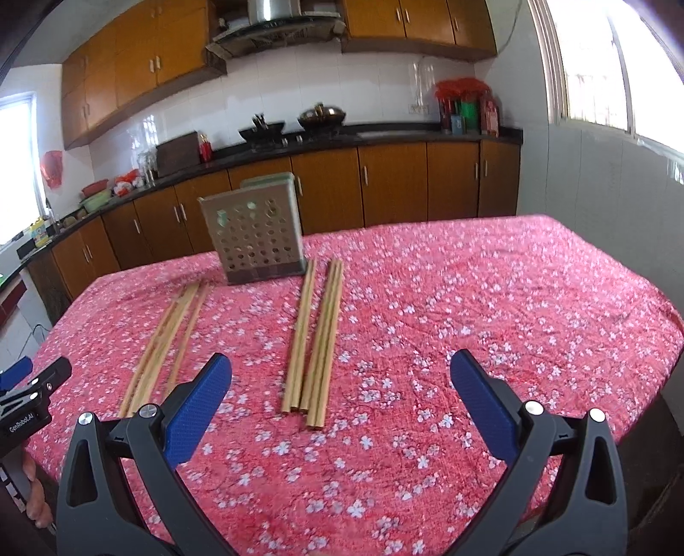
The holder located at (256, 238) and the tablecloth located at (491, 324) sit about 32.1cm from each other.
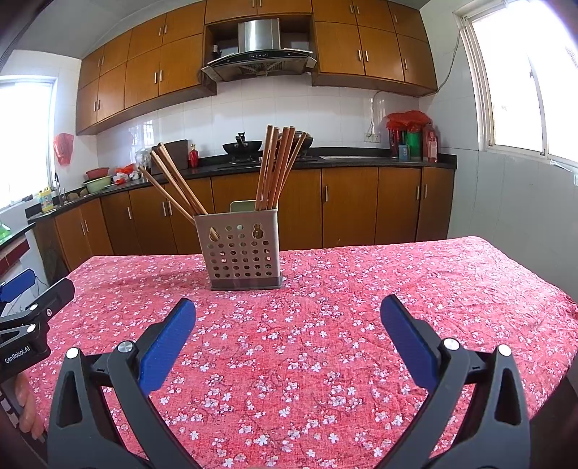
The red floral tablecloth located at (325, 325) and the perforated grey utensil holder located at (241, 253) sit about 17.3cm from each other.
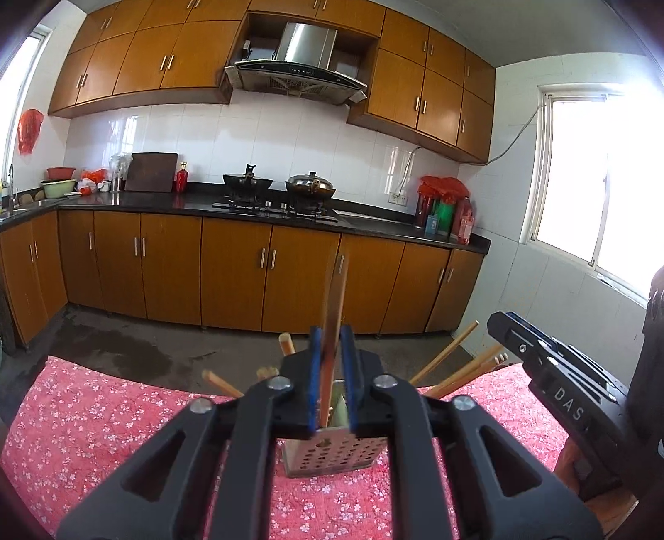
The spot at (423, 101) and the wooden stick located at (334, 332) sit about 186.5cm from each other.
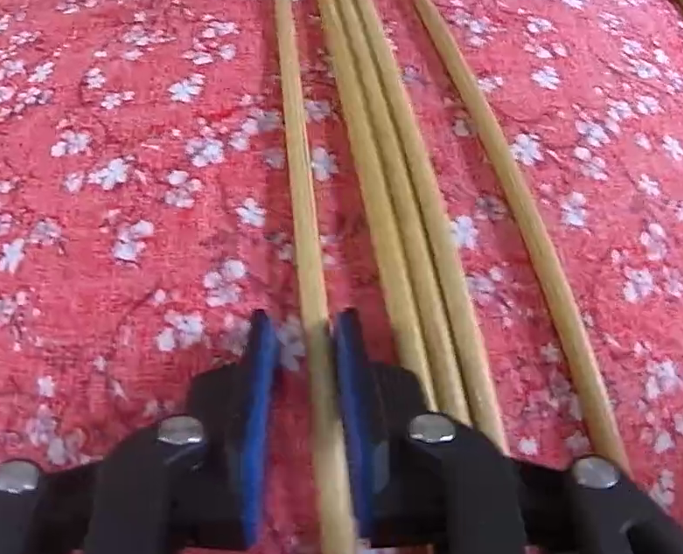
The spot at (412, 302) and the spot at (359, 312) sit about 1.4cm from each other.
